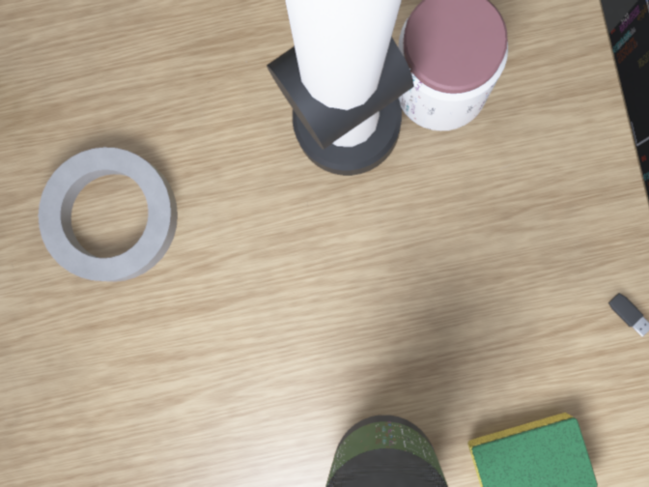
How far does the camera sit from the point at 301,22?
1.100 ft

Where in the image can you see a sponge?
(534, 455)

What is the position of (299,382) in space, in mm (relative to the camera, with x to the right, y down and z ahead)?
(-21, 118, 669)

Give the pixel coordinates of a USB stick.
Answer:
[630,314]

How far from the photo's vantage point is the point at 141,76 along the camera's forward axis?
700 mm

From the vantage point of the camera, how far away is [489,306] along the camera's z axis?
66.4cm

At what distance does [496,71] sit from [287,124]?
0.661ft

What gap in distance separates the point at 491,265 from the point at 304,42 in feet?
1.159

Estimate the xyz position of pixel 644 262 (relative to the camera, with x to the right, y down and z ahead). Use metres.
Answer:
(0.271, 0.016, 0.658)

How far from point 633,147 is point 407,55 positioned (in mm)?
237

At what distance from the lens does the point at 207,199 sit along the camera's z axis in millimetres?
687

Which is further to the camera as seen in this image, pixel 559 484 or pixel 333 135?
pixel 559 484

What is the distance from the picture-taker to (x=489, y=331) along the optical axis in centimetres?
66.2

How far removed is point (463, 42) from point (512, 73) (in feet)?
0.451

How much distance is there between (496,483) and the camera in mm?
619

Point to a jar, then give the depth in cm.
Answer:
(452,60), 55.6 cm

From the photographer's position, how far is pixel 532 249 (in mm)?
665

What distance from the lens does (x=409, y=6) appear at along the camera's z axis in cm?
68.8
